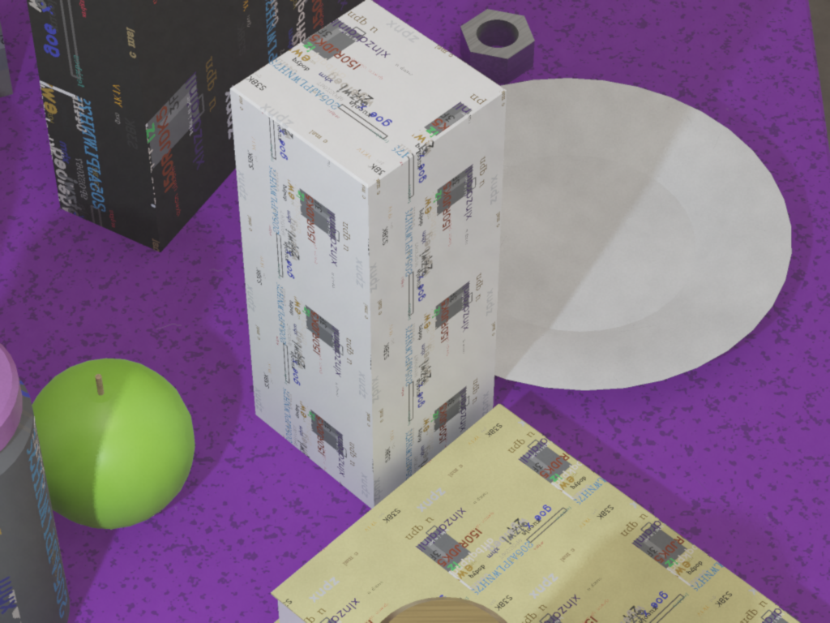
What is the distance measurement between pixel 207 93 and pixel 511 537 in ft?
0.827

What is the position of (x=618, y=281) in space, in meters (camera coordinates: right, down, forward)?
(0.090, -0.013, 1.022)

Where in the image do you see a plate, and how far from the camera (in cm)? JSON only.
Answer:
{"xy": [628, 237], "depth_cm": 104.0}

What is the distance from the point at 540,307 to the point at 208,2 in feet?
0.642

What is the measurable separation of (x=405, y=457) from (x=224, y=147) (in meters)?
0.197

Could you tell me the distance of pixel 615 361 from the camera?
0.981 m

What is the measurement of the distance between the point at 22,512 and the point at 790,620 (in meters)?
0.294

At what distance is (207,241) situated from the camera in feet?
3.422

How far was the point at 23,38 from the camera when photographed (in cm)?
113.4

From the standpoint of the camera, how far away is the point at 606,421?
3.196 ft

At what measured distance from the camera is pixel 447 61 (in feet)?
2.769

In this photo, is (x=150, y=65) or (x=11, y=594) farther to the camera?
(x=150, y=65)

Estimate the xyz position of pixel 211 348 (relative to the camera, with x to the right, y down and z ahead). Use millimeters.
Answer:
(-88, 16, 1001)

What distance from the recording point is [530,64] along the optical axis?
1.117 m

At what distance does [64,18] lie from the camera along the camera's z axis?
0.957 metres

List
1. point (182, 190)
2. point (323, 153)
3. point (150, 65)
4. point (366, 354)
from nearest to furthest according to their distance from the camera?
point (323, 153) < point (366, 354) < point (150, 65) < point (182, 190)

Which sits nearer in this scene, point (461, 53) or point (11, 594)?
point (11, 594)

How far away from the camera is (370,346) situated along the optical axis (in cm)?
86.5
